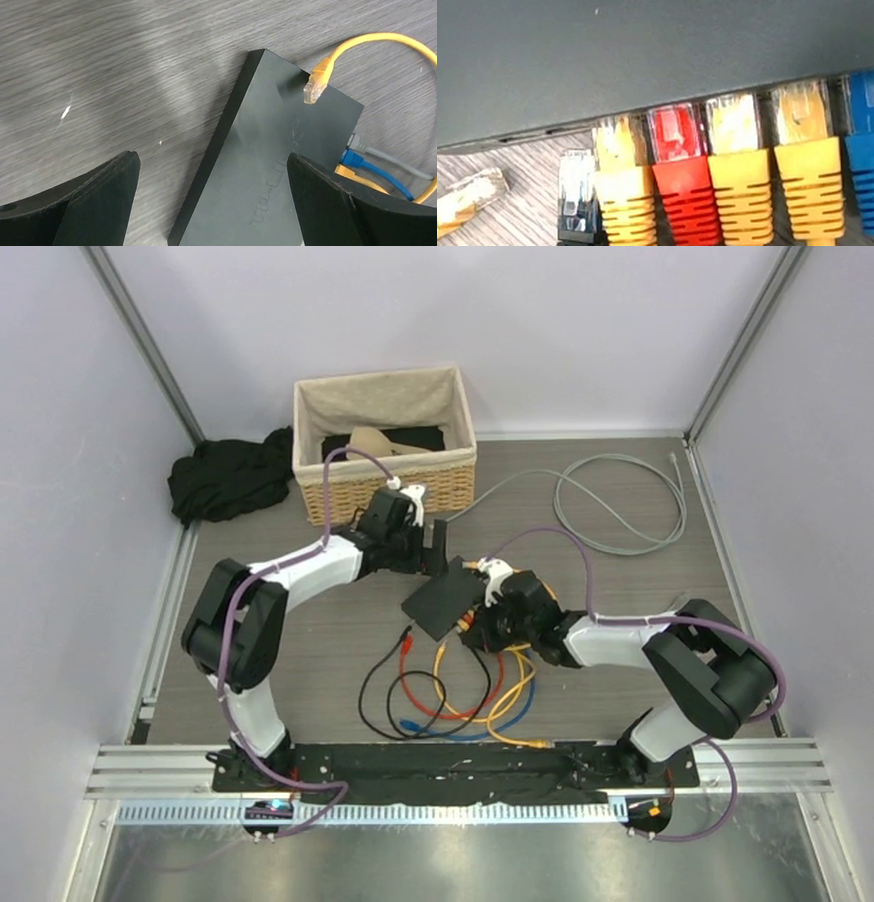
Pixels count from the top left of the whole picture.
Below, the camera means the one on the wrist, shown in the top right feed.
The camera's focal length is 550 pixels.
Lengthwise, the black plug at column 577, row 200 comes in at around 2.4 cm.
